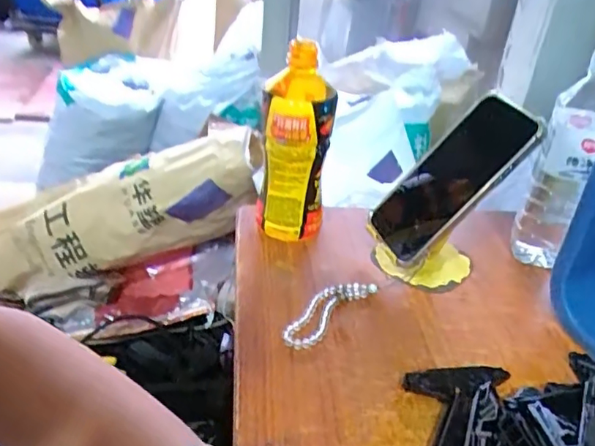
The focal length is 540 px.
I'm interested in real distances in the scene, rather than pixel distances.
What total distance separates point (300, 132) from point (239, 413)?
24.3 centimetres

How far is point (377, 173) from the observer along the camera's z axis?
3.219 ft

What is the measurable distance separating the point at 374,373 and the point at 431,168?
303mm

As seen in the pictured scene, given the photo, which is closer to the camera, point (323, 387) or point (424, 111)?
point (323, 387)

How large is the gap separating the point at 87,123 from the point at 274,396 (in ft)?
3.72

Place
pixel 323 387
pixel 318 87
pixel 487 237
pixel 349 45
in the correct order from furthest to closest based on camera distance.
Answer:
pixel 349 45 > pixel 487 237 > pixel 318 87 > pixel 323 387

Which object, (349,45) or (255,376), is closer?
(255,376)

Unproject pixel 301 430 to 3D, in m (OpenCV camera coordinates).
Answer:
(0.002, 0.141, 0.363)

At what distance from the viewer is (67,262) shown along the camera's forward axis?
84.2 cm

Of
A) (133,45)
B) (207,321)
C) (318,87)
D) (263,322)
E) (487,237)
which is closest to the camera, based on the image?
(263,322)

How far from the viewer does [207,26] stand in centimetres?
239.9

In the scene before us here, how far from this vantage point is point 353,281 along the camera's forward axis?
50.8cm

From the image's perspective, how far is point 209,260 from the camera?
0.99 metres

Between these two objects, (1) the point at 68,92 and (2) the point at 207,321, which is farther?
(1) the point at 68,92

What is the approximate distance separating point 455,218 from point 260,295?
18.5cm

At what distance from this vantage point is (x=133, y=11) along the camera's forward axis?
1494 millimetres

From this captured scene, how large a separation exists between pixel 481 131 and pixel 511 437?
0.970 feet

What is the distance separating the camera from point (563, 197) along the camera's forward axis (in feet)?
1.68

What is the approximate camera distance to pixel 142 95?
1332 millimetres

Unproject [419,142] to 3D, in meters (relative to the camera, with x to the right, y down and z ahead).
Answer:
(0.272, -0.180, 1.191)

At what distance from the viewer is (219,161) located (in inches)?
30.42

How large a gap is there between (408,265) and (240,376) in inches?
7.08

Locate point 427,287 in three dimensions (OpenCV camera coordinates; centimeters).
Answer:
(12.3, 6.2, 51.0)
